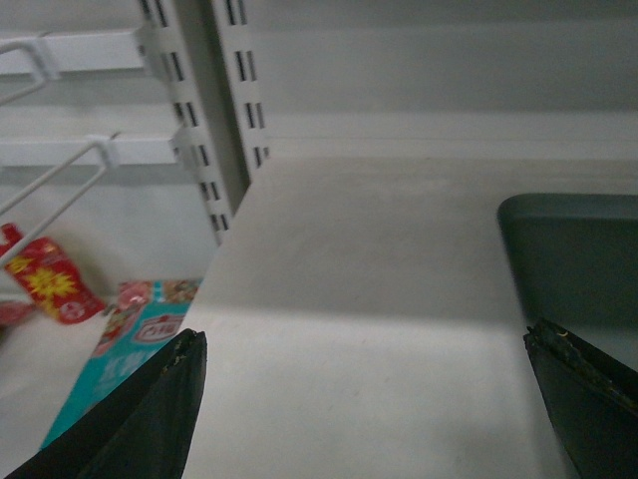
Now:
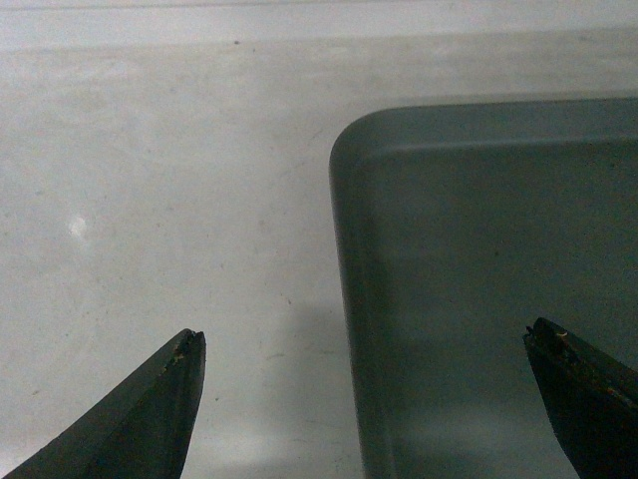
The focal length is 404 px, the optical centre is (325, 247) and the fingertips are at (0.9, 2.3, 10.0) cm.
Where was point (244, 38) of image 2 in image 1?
[432, 156]
